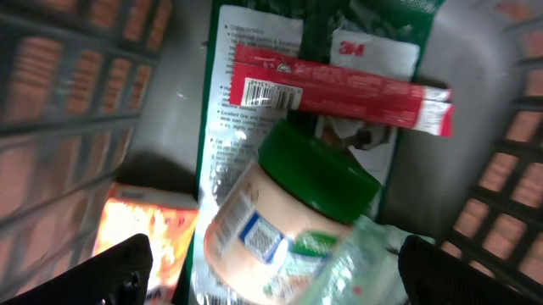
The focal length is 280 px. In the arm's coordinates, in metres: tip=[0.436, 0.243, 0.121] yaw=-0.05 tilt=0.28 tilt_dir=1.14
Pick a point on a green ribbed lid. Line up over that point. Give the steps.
Green ribbed lid: at (317, 174)
Going straight down, the gripper lands at: (264, 213)
Error right in the image ≈ 0.023 m
Error up in the image ≈ 0.019 m
Image right, in the arm's axes = (cos(yaw), sin(yaw)) = (cos(-0.05), sin(-0.05)) = (0.999, -0.050)
Image up, in the arm's axes = (-sin(yaw), cos(yaw)) = (0.050, 0.999)
Move = error right × image right + error up × image up = 0.023 × (0.999, -0.050) + 0.019 × (0.050, 0.999) = (0.024, 0.018) m
New position = tip + move = (0.436, 0.243) + (0.024, 0.018) = (0.460, 0.261) m
Length of the move = √(0.024² + 0.018²) = 0.030 m
Lined up before the move (within 0.02 m)? 0.030 ≥ 0.02, so no
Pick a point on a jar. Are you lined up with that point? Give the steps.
Jar: at (302, 193)
Going straight down, the gripper lands at: (264, 213)
Error right in the image ≈ 0.016 m
Error up in the image ≈ 0.011 m
Image right, in the arm's axes = (cos(yaw), sin(yaw)) = (cos(-0.05), sin(-0.05)) = (0.999, -0.050)
Image up, in the arm's axes = (-sin(yaw), cos(yaw)) = (0.050, 0.999)
Move = error right × image right + error up × image up = 0.016 × (0.999, -0.050) + 0.011 × (0.050, 0.999) = (0.017, 0.010) m
New position = tip + move = (0.436, 0.243) + (0.017, 0.010) = (0.453, 0.253) m
Length of the move = √(0.017² + 0.010²) = 0.01972 m
Lined up (within 0.02 m)? 0.01972 < 0.02, so yes
